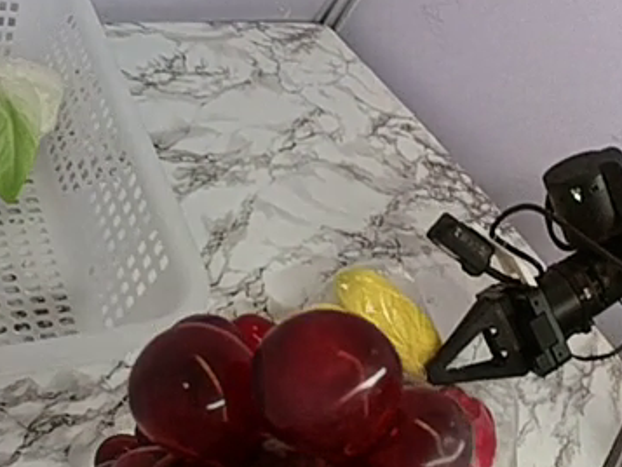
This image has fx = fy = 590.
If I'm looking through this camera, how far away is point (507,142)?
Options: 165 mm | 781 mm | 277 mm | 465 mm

781 mm

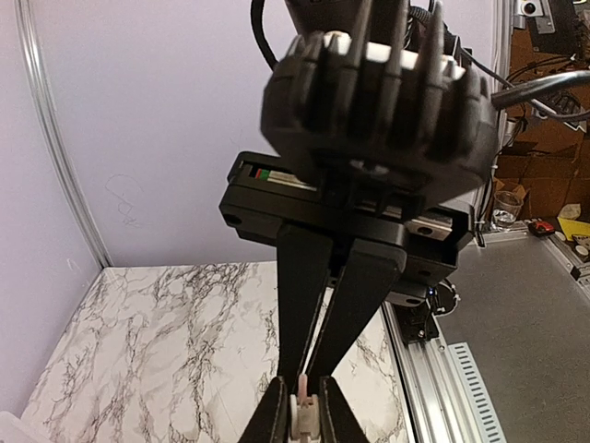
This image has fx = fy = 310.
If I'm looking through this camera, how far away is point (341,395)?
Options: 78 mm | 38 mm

78 mm

